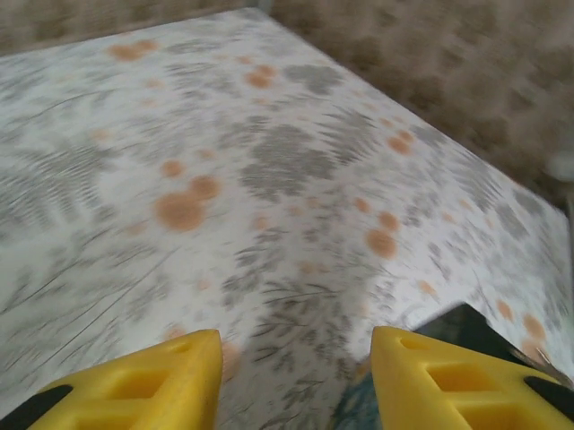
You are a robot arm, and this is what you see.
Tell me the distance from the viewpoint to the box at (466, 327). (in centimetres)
about 19.0 cm

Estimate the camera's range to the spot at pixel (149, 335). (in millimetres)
about 252 mm

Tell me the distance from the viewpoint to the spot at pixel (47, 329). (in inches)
about 9.2 in

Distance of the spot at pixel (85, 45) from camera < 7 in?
no

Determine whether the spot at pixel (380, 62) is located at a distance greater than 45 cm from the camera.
yes

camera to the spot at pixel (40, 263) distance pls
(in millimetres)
about 257 mm

